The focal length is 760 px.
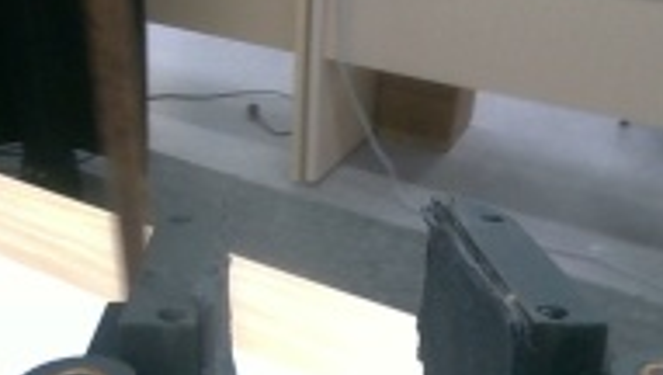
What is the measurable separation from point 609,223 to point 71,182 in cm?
123.7

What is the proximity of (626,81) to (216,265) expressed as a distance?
1498mm

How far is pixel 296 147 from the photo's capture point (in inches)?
73.36

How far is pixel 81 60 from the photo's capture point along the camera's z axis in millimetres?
1558

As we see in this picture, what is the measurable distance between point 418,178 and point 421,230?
251 mm

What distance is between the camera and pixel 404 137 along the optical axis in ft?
6.984

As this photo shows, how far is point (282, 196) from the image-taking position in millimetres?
1831

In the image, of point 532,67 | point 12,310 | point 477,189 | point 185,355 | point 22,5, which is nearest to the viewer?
point 185,355

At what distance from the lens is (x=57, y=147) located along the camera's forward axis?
1594mm

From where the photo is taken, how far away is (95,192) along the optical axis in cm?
174.1

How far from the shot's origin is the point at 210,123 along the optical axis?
216.5 centimetres

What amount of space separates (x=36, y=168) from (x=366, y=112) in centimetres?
84.2

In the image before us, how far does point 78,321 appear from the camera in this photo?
15.33 inches

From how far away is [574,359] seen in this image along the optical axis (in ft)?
0.253

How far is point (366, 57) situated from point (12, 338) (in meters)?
1.371

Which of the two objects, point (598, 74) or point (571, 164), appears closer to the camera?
point (598, 74)

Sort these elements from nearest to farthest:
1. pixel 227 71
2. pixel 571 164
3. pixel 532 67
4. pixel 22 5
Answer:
pixel 22 5, pixel 532 67, pixel 571 164, pixel 227 71

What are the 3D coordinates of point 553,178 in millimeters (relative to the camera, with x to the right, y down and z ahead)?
(561, -21, 1990)

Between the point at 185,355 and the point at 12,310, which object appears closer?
the point at 185,355

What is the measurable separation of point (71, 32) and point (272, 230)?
1.971 feet

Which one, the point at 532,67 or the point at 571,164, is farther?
the point at 571,164

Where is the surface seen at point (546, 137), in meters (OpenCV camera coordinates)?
(0.602, -0.141, 2.207)

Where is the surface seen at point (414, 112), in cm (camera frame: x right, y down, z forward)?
(22.0, -20.2, 208.8)
